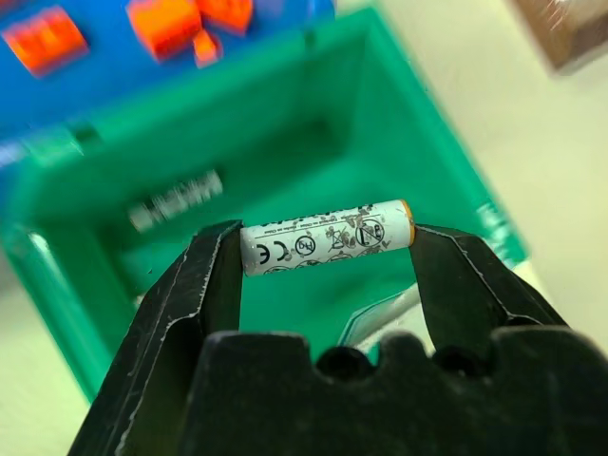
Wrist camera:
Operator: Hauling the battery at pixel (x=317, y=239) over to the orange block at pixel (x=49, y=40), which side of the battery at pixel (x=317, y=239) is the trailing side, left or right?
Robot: right
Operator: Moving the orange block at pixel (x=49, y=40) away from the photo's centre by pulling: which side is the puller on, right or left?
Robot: left
